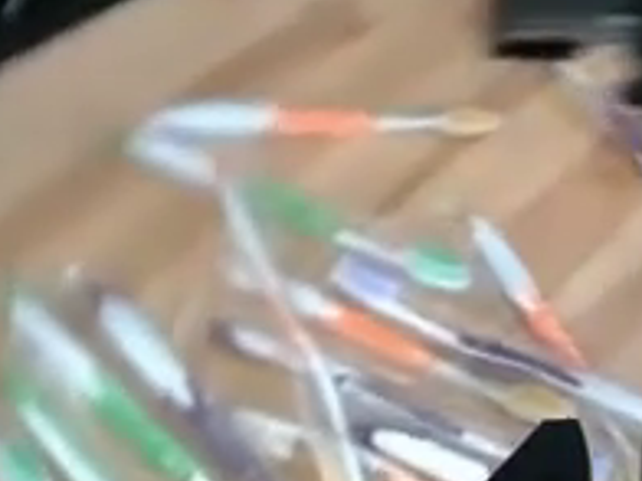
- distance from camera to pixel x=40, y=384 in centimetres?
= 45.5
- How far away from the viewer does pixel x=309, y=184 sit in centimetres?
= 53.5
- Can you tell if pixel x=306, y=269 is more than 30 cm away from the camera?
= yes
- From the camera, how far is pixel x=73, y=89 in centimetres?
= 55.7
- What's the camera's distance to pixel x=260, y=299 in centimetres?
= 49.2
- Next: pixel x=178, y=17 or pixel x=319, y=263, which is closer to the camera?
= pixel x=319, y=263
